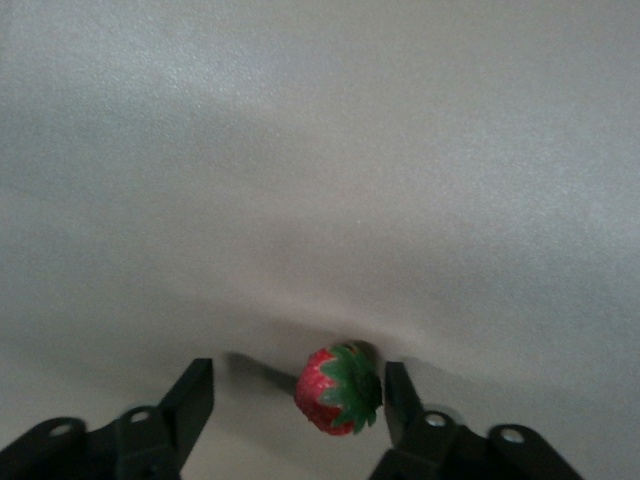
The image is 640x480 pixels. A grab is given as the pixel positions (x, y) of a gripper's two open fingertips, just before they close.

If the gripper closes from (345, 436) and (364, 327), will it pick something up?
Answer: Yes

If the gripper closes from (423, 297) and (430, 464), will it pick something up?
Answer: No

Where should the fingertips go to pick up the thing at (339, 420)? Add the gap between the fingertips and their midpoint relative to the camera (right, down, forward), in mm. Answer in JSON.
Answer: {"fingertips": [[271, 377], [409, 384]], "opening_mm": 53, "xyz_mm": [6, 52, 148]}

